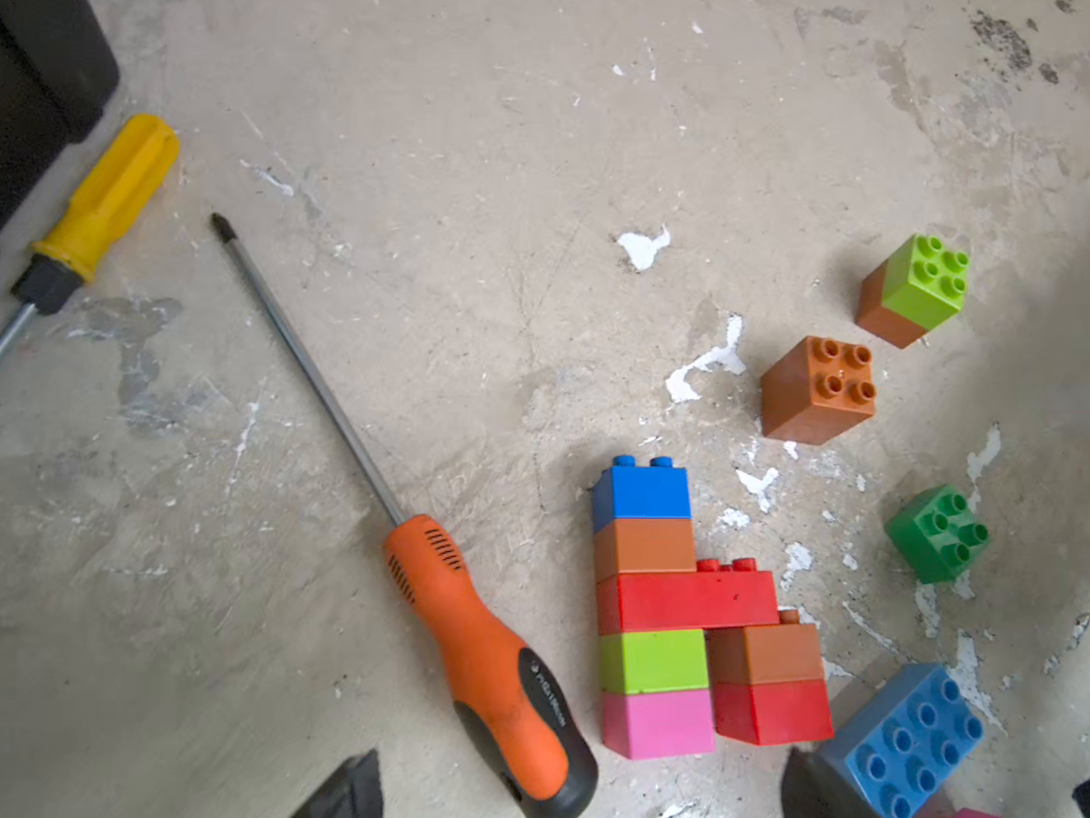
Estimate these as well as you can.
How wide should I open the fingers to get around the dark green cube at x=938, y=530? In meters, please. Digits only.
0.038
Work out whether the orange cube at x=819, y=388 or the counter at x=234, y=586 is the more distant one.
orange cube
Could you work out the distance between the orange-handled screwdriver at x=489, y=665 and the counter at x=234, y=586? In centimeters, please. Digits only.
9.6
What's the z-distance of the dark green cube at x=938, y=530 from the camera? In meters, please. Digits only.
0.252
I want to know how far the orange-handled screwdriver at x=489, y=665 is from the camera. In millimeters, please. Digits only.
182
